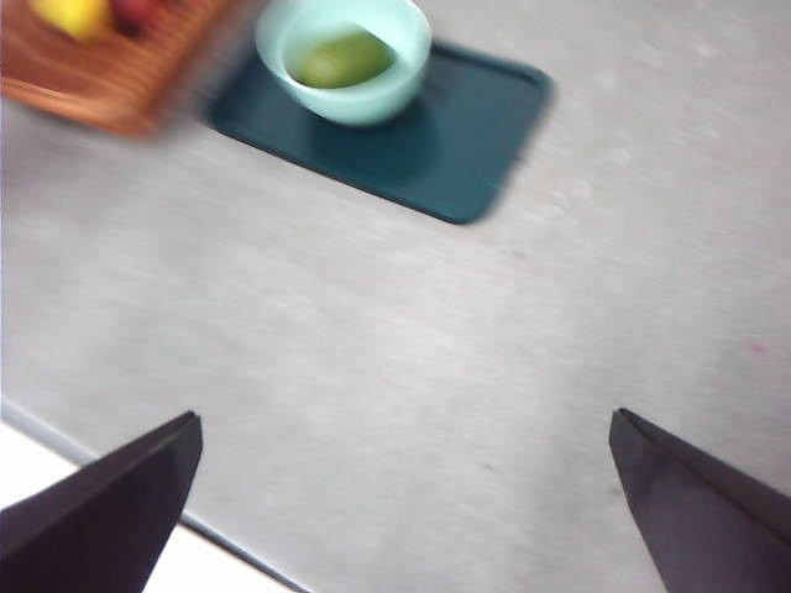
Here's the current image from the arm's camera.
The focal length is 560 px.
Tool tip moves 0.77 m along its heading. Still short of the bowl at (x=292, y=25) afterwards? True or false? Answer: false
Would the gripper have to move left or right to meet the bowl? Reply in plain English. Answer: The bowl? left.
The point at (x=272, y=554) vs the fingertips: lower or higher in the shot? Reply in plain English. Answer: In the shot, the point at (x=272, y=554) appears lower than the fingertips.
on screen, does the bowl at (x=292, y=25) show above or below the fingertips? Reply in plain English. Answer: The bowl at (x=292, y=25) appears above the fingertips in the camera image.
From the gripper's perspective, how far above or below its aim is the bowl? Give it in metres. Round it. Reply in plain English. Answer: Target offset 0.11 m up.
